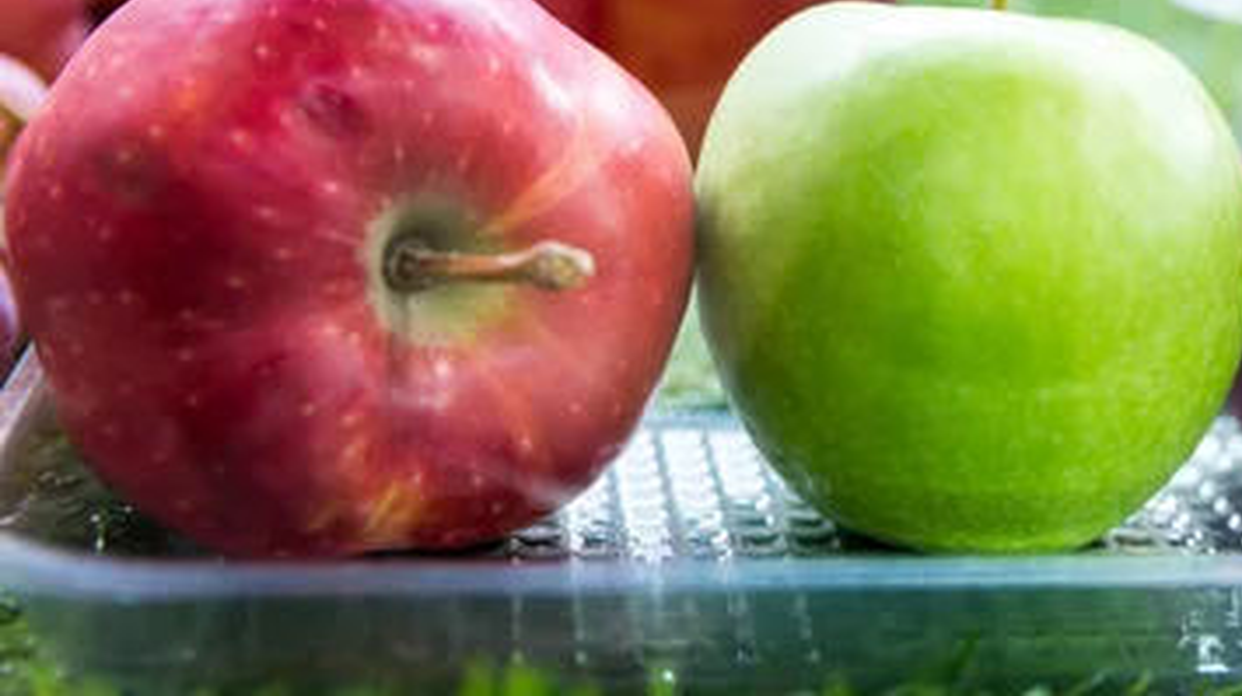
camera to the green apple located at (970, 267) distance pls
Use a full sentence.
The depth of the green apple located at (970, 267) is 43.1 cm.
camera to the apple stem located at (484, 267) distance pls
Use a full sentence.
The depth of the apple stem located at (484, 267) is 41.0 cm.
camera to the surface at (970, 341) distance pls
Use a full sentence.
The depth of the surface at (970, 341) is 43.2 cm.
camera to the surface at (134, 323) distance pls
Use a full sentence.
The depth of the surface at (134, 323) is 40.3 cm.
